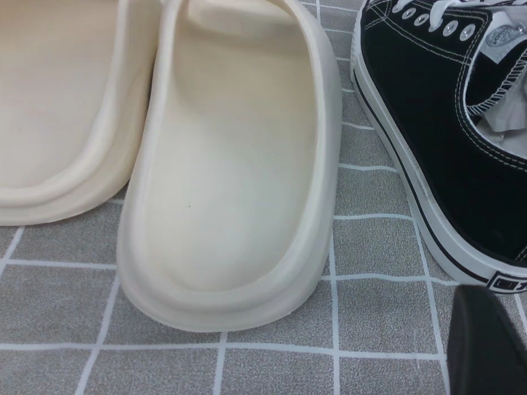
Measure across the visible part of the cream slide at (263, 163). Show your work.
Real size ~ 8.8 cm
Endpoints: (141, 147), (336, 174)
Size in pixels = sqrt((336 - 141)**2 + (174 - 147)**2) = 197 px
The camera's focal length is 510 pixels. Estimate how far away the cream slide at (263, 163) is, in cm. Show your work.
Depth = focal length * real size / size in pixels = 510 * 8.8 / 197 = 22.8 cm
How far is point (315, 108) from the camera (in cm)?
25.4
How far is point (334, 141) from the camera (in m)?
0.26
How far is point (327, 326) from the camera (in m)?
0.22
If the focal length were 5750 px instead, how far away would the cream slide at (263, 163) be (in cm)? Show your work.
Depth = focal length * real size / size in pixels = 5750 * 8.8 / 197 = 256.9 cm
